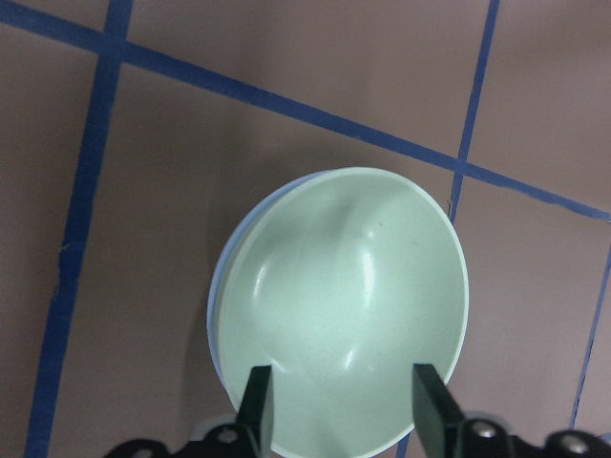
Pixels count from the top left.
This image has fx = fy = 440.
the green bowl near (x=354, y=297) forward distance from tips along the gripper's axis (inches): 4.6
L/R of the green bowl near (x=354, y=297) w.r.t. gripper: right
